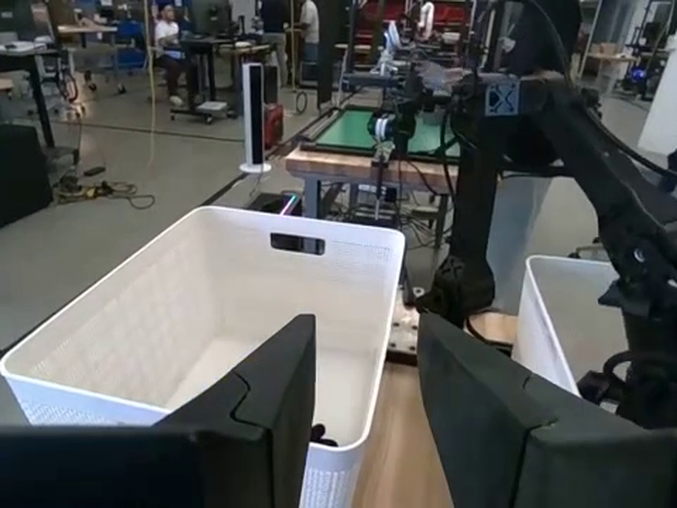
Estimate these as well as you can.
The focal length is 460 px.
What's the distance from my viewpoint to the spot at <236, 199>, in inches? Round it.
138
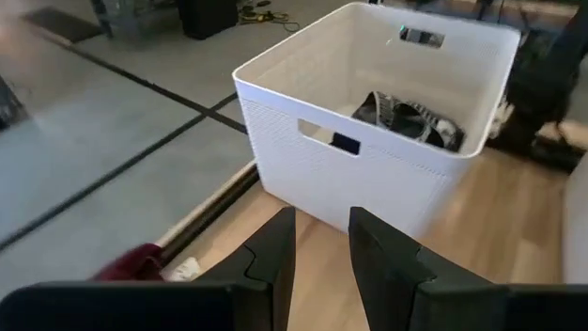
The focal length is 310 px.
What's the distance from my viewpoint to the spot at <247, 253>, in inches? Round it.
3
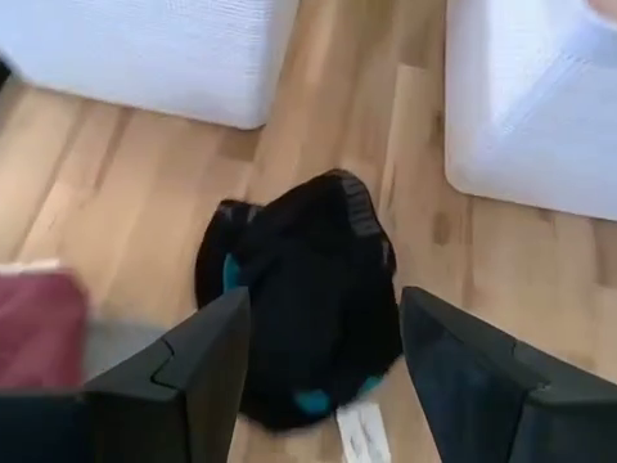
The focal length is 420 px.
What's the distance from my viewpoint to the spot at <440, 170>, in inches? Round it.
17
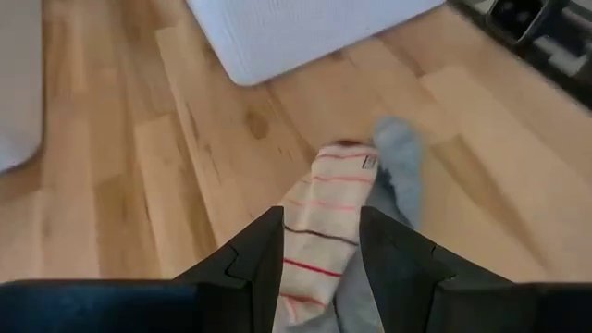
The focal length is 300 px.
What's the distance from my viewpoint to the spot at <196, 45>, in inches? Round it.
13
